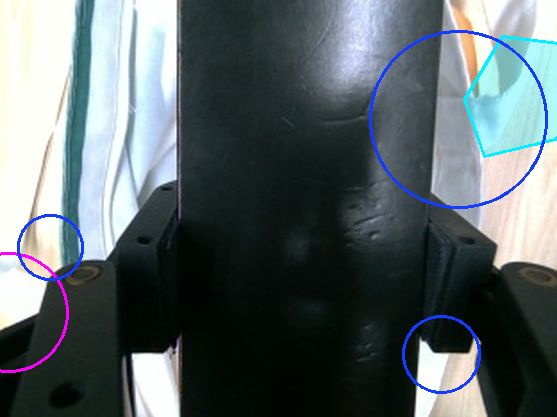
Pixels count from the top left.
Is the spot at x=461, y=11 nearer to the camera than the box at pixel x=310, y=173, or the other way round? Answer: The nearer one is the box at pixel x=310, y=173.
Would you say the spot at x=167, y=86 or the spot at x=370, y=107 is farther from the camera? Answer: That would be the spot at x=167, y=86.
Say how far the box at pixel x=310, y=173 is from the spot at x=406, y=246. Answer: My estimate is 1.0 inches.
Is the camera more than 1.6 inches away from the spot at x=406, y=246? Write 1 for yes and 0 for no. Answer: 1
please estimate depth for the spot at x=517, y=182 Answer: Close to 8.6 inches.
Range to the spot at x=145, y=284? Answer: 3.0 inches from the camera.
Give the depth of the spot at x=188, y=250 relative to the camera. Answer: Close to 3.3 inches.
